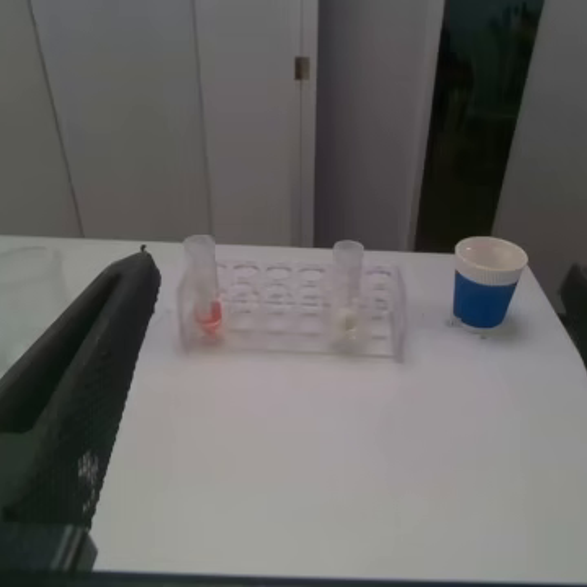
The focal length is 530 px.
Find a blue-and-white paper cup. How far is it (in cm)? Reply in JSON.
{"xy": [491, 260], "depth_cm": 58.9}
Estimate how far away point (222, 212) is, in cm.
149.1
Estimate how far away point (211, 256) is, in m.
0.567
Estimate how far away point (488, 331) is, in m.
0.605
